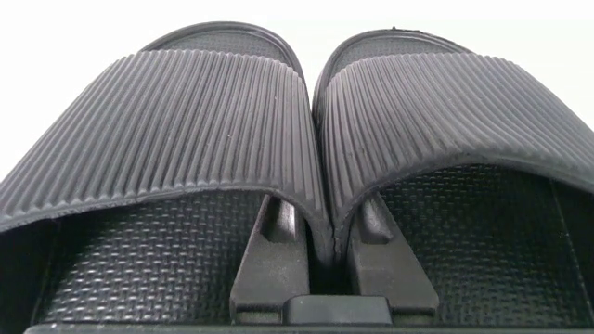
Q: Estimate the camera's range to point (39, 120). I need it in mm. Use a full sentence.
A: Seen from the camera, point (39, 120) lies at a depth of 228 mm.
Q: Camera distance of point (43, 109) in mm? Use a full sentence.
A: The depth of point (43, 109) is 231 mm.
